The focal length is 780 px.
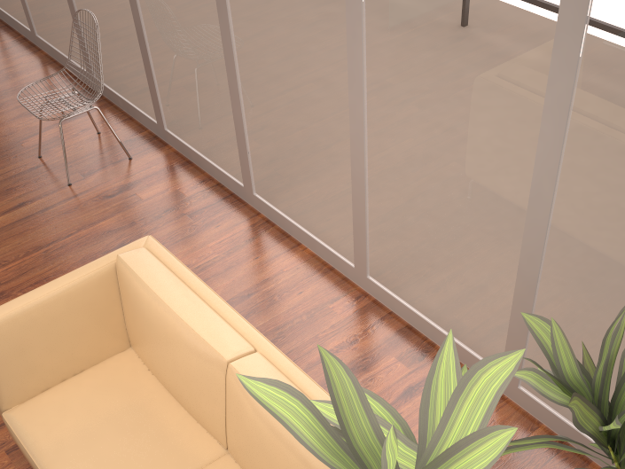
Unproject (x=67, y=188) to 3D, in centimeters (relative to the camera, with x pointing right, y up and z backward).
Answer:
(-156, 29, -512)

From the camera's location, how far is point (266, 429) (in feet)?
8.28

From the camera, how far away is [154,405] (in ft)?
10.1

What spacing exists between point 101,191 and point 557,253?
315cm

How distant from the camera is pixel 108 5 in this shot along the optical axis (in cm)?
525

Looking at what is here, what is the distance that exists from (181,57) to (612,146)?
9.49ft

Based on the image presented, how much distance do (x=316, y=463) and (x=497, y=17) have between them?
1.57m

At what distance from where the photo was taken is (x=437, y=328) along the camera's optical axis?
3.74 m

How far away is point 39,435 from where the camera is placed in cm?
299

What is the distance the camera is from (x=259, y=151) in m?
4.45

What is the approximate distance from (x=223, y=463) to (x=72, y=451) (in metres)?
0.58

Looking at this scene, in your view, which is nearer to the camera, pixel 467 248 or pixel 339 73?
pixel 467 248

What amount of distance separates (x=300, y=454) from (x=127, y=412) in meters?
0.96

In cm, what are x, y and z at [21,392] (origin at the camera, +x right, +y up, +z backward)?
(-118, -64, -315)

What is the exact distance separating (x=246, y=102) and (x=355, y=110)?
0.97 m

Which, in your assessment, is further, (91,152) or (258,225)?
(91,152)

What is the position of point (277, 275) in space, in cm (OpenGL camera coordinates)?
(-19, -23, -432)

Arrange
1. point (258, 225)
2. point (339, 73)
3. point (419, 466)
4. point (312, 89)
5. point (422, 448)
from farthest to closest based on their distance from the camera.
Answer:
1. point (258, 225)
2. point (312, 89)
3. point (339, 73)
4. point (422, 448)
5. point (419, 466)

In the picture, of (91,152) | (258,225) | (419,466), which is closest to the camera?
(419,466)

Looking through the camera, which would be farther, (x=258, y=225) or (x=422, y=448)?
(x=258, y=225)

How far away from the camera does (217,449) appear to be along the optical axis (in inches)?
115

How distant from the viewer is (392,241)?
375cm

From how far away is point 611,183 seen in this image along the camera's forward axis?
8.43 ft
